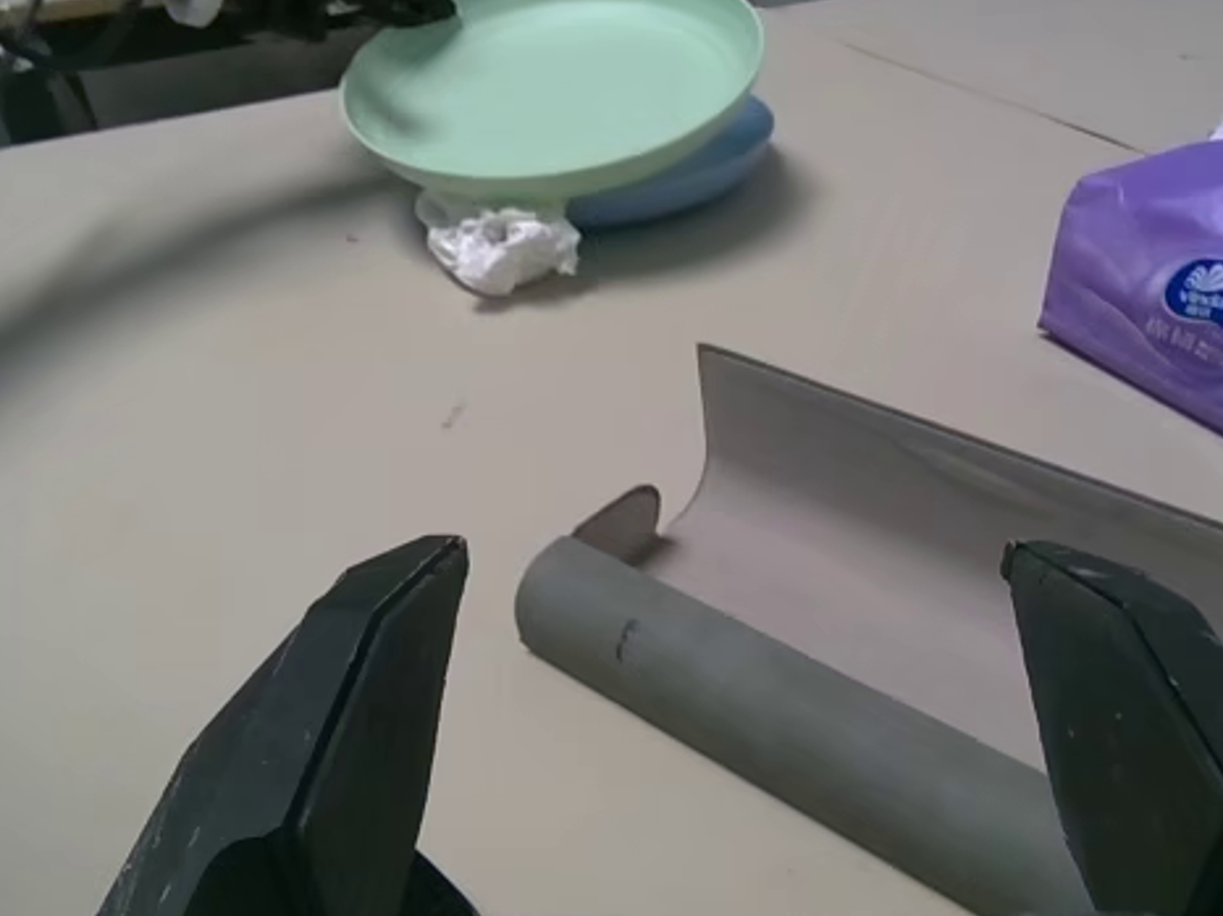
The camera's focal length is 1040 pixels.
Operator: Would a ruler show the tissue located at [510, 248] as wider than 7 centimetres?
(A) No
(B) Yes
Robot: A
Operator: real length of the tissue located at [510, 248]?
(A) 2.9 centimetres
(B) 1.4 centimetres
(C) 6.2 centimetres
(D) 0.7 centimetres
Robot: C
